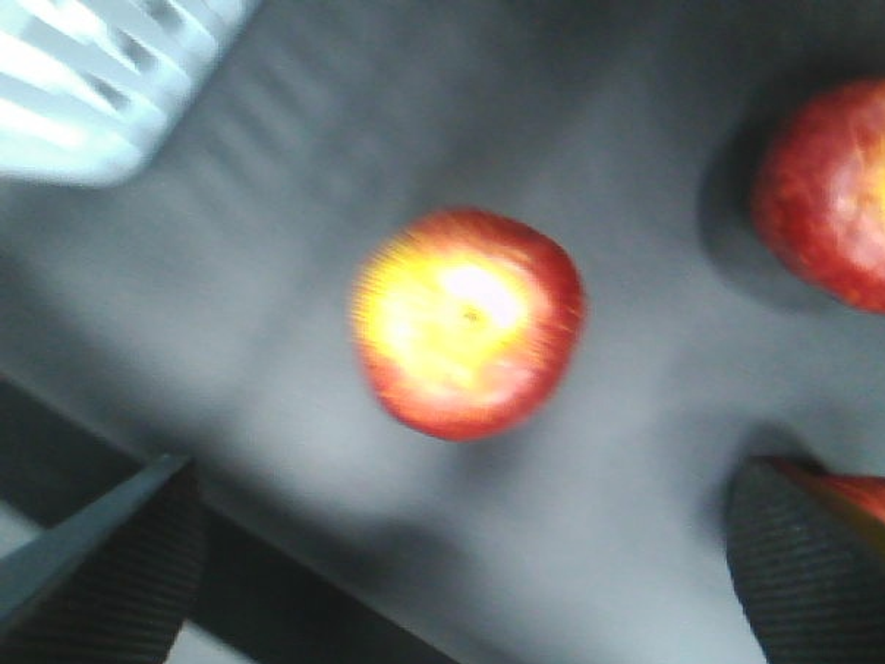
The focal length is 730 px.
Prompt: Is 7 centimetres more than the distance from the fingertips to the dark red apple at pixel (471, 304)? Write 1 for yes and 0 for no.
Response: 0

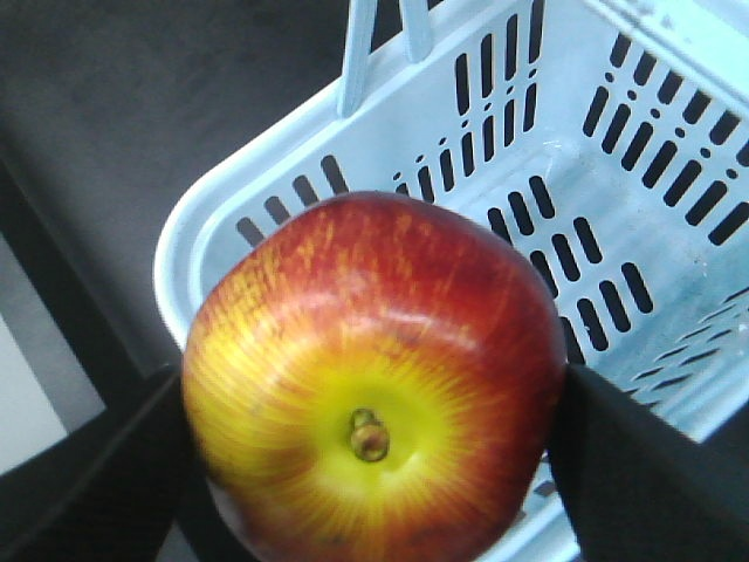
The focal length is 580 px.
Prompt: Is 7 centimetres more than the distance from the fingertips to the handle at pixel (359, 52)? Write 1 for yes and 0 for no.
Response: 0

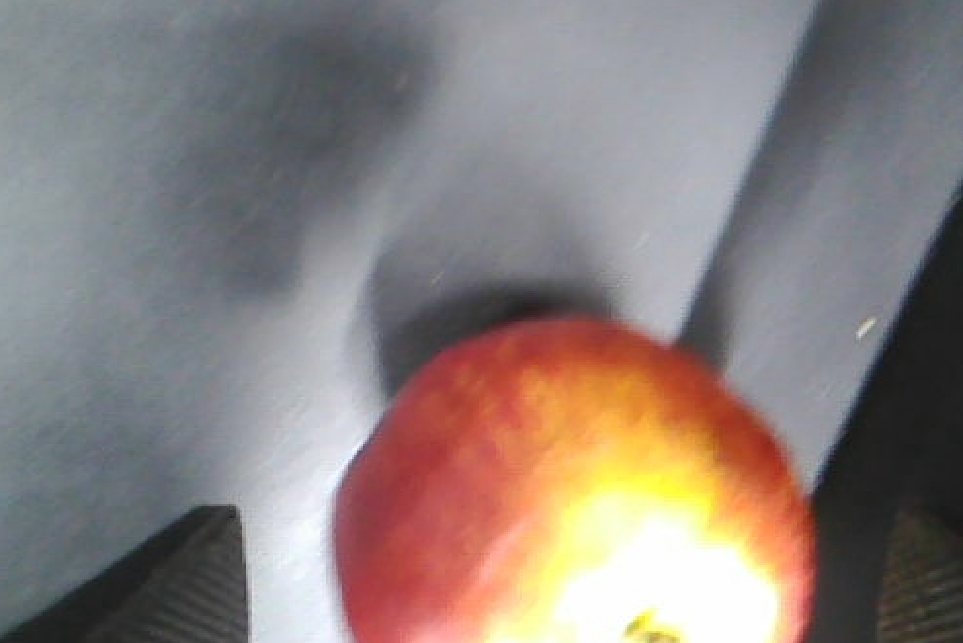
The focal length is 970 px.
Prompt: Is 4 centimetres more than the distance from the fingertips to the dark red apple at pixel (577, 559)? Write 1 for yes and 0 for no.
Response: 1

